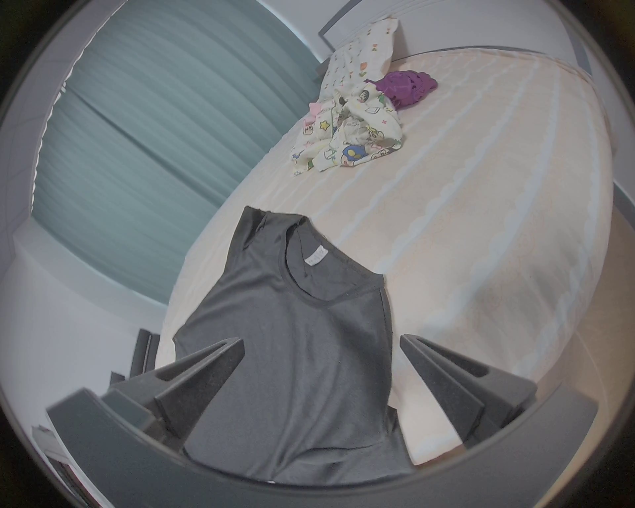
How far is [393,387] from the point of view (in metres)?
0.106

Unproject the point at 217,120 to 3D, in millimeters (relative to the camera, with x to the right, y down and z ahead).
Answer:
(-816, -1098, 1060)

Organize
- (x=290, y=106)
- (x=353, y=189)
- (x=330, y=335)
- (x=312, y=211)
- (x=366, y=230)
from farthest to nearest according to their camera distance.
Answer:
(x=290, y=106)
(x=312, y=211)
(x=353, y=189)
(x=366, y=230)
(x=330, y=335)

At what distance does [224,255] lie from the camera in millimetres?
504

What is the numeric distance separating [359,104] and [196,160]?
5.098 ft

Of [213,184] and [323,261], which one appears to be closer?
[323,261]

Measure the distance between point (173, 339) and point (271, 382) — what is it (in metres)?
0.565

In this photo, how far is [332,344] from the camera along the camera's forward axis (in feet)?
0.494

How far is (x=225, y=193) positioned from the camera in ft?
4.716

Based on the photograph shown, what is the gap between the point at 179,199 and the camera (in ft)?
4.270

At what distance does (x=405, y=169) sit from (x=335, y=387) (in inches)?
10.68

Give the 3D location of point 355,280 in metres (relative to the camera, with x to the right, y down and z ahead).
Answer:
(0.041, 0.029, 0.179)

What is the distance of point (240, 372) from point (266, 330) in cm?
7.9

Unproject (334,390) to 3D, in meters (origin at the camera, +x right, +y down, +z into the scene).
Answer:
(0.016, 0.119, 0.126)

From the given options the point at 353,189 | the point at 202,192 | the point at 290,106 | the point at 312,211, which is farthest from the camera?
the point at 202,192

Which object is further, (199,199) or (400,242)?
(199,199)

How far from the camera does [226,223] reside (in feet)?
2.411

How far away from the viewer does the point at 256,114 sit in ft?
3.776

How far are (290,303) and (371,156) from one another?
0.882ft

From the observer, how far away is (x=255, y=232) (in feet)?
1.269

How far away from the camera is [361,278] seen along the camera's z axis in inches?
6.91

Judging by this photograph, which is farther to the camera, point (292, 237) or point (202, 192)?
point (202, 192)

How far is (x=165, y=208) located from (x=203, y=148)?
689mm
